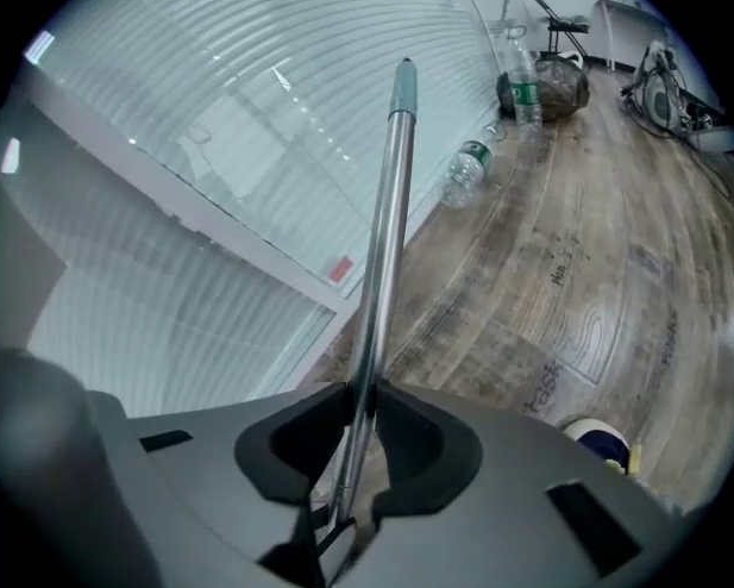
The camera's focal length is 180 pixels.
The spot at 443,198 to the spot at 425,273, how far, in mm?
Around 214 mm
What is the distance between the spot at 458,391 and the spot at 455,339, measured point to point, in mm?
Around 78 mm
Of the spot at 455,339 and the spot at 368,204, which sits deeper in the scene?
The spot at 368,204
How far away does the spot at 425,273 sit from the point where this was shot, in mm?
Around 340 mm
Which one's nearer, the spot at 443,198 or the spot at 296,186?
The spot at 296,186
